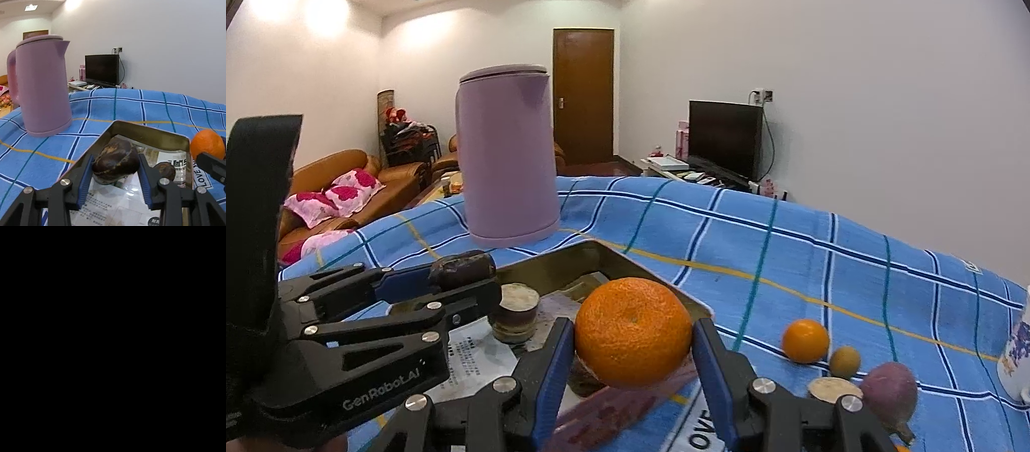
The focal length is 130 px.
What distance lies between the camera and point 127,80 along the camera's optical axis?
5.925 ft

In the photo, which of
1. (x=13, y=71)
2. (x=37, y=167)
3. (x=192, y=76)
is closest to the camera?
(x=37, y=167)

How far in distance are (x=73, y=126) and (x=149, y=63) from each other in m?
1.459

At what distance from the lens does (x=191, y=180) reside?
0.396ft

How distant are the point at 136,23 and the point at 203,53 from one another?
952 millimetres

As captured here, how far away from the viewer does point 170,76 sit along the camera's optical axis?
135.4cm

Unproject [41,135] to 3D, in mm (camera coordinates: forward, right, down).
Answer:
(268, -169, 49)

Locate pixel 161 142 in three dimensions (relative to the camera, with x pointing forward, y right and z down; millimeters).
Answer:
(230, 94, 54)

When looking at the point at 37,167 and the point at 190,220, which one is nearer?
the point at 190,220

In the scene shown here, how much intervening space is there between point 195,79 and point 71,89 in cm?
208.4

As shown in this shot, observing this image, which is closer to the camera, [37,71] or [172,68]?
[37,71]

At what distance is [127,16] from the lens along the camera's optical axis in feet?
4.745

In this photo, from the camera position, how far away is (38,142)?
24.7 cm

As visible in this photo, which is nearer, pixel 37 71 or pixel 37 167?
pixel 37 167

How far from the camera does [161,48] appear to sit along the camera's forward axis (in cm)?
131.4

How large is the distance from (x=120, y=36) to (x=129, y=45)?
8.95 inches

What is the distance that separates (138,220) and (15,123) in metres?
0.368

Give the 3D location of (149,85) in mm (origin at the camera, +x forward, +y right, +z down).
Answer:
(1591, 463, -367)

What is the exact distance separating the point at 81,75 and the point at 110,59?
842mm

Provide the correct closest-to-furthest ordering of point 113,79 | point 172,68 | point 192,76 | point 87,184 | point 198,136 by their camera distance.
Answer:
1. point 87,184
2. point 198,136
3. point 192,76
4. point 172,68
5. point 113,79

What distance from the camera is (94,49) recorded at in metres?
2.111

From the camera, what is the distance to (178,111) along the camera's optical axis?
0.359 metres

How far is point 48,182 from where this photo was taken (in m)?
0.155
